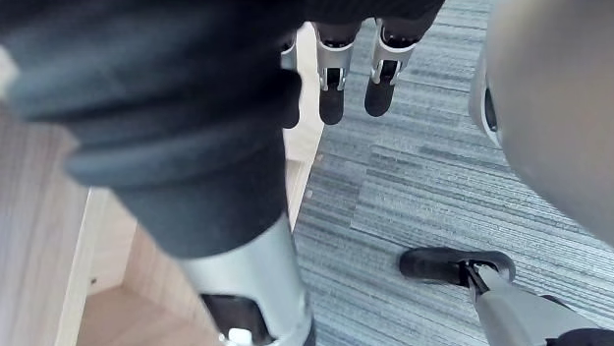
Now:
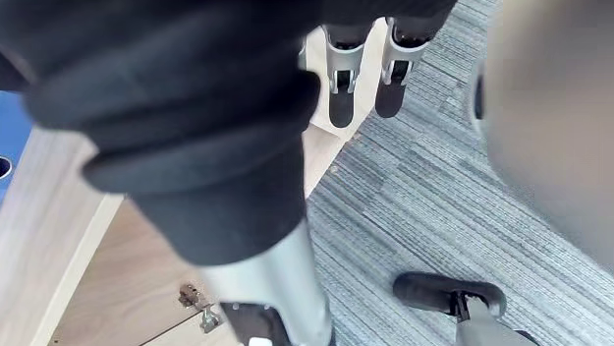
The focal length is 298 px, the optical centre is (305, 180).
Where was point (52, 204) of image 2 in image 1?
[23, 305]
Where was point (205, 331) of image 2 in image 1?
out of view
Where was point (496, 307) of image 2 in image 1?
[506, 271]
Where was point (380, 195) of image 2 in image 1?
[360, 203]
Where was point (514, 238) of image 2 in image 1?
[495, 202]
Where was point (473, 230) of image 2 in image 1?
[456, 207]
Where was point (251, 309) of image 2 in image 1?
moved
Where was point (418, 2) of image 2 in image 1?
on the gripper
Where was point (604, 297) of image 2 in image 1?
hidden
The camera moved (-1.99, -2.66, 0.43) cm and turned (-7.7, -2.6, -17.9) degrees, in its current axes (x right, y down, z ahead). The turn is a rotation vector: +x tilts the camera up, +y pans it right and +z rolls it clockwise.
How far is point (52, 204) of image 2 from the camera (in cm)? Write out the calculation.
Match in image 1: (23, 305)
Lens distortion: small
Corrected for the turn = (23, 305) rotated by (7.7, 2.6, 17.9) degrees = (37, 174)
Parallax in y = 174 - 204 = -30 px
Pixels from centre = 174 - 180 = -6 px
Depth = (focal length × move down - pixels from centre × move ahead) / parallax = (298 × (-2.66) - (-6) × 0.43) / (-30) = (-792.68 - (-2.58)) / (-30) = -790.1 / (-30) = 26.3 cm
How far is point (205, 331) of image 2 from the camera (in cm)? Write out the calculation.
Match in image 1: out of view, so can't triangulate
Depth ≈ 51.9 cm
